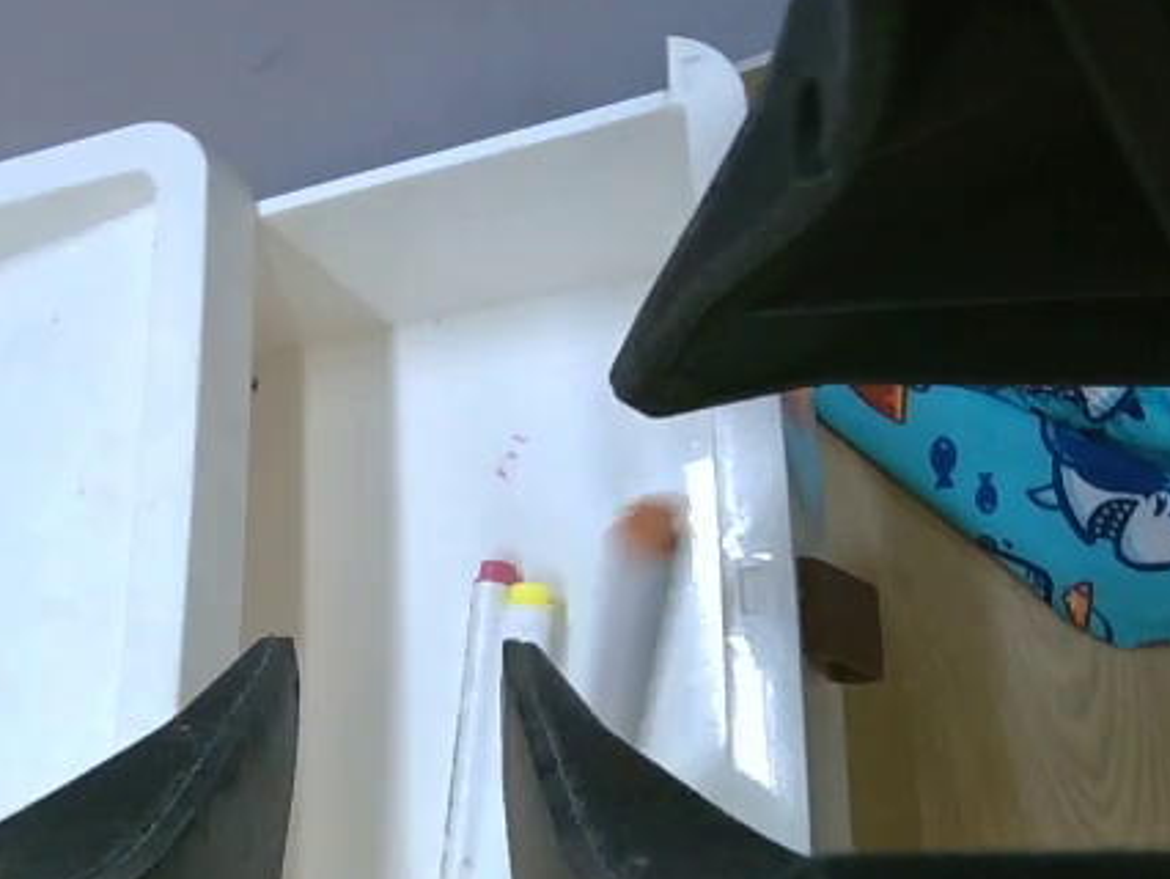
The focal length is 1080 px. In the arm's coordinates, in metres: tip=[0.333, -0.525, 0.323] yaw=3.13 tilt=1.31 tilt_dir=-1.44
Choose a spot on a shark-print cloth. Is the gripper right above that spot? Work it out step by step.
Shark-print cloth: at (1146, 509)
Going straight down, the gripper lands at: (559, 740)
Gap right in the picture: about 0.126 m
Gap up in the picture: about 0.099 m
Picture right, in the arm's axes = (cos(yaw), sin(yaw)) = (cos(3.13), sin(3.13)) = (-1.000, 0.012)
Picture up, in the arm's axes = (-sin(yaw), cos(yaw)) = (-0.012, -1.000)
Move = gap right * picture right + gap up * picture up = 0.126 * (-1.000, 0.012) + 0.099 * (-0.012, -1.000) = (-0.127, -0.097) m
Goal = tip + move = (0.333, -0.525) + (-0.127, -0.097) = (0.206, -0.622) m
Length of the move = sqrt((-0.127)^2 + (-0.097)^2) = 0.160 m
Lined up (within 0.02 m)? 0.160 >= 0.02, so no
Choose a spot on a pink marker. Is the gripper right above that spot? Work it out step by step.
Pink marker: at (482, 710)
Going straight down, the gripper lands at: (559, 740)
Gap right in the picture: about -0.047 m
Gap up in the picture: about 0.024 m
Picture right, in the arm's axes = (cos(yaw), sin(yaw)) = (cos(3.13), sin(3.13)) = (-1.000, 0.012)
Picture up, in the arm's axes = (-sin(yaw), cos(yaw)) = (-0.012, -1.000)
Move = gap right * picture right + gap up * picture up = -0.047 * (-1.000, 0.012) + 0.024 * (-0.012, -1.000) = (0.047, -0.025) m
Goal = tip + move = (0.333, -0.525) + (0.047, -0.025) = (0.380, -0.550) m
Length of the move = sqrt(0.047^2 + (-0.025)^2) = 0.053 m
Lined up (within 0.02 m)? 0.053 >= 0.02, so no
